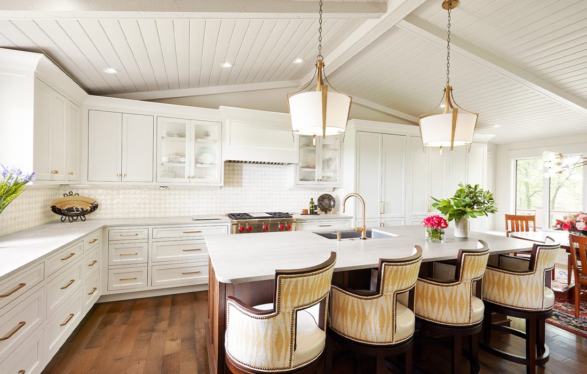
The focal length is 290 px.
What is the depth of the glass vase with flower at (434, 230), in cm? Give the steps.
Edges: (434, 214), (434, 242)
Actual size: about 24.1 cm
Apparent size = 242 - 214 = 28 px
Depth = focal length * actual size / apparent size = 290 * 24.1 / 28 = 249.6 cm
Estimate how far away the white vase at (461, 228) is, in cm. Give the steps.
Edges: (462, 217), (462, 238)
Actual size: about 20.0 cm
Apparent size = 238 - 217 = 21 px
Depth = focal length * actual size / apparent size = 290 * 20.0 / 21 = 276.2 cm
